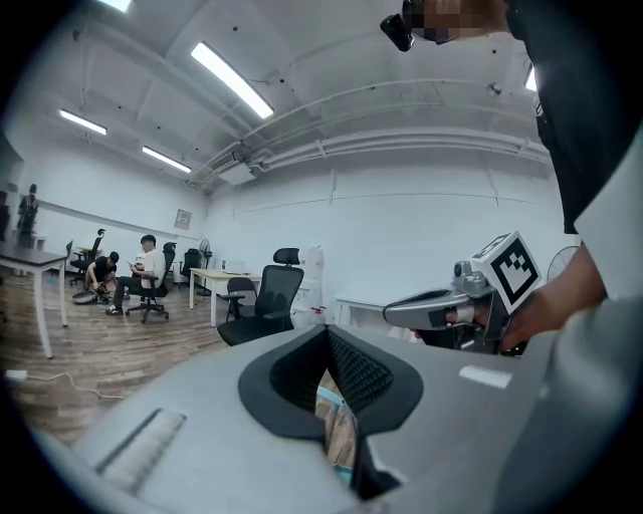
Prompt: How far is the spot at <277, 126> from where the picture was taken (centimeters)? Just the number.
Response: 220.2

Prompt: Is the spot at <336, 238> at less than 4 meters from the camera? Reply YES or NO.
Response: YES

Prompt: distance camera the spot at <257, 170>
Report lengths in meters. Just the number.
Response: 2.793

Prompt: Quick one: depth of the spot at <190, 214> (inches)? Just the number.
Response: 140.5

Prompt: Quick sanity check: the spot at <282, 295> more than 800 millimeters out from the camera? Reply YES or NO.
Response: YES

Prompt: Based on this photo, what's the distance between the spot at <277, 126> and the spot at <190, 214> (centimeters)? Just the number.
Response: 357.8

